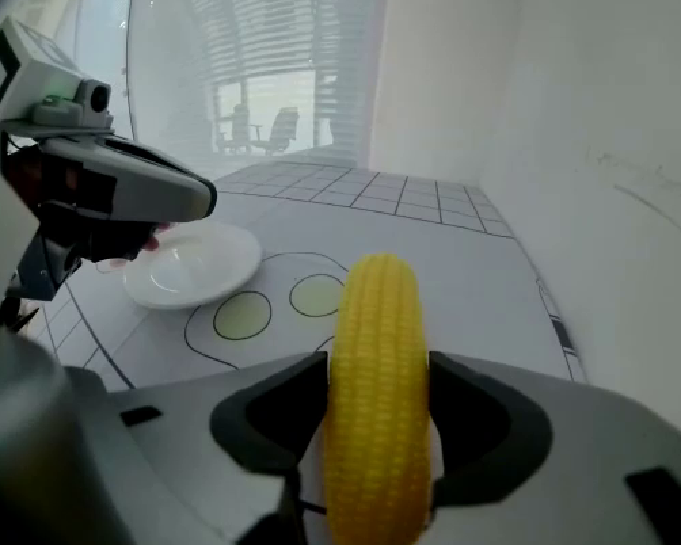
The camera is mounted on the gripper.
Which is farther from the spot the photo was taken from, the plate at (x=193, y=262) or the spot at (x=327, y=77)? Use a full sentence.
Of the plate at (x=193, y=262) and the spot at (x=327, y=77), the more distant from the viewpoint is the spot at (x=327, y=77).

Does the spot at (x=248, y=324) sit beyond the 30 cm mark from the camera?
nope

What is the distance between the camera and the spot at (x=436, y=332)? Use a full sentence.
From the viewpoint of this photo, the spot at (x=436, y=332) is 13.7 cm away.

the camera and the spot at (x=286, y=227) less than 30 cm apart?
yep

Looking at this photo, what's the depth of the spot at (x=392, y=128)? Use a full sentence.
Looking through the camera, the spot at (x=392, y=128) is about 36.9 cm away.

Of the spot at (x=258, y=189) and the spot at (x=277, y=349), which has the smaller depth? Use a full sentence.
Checking the spot at (x=258, y=189) against the spot at (x=277, y=349), the one with less depth is the spot at (x=277, y=349).

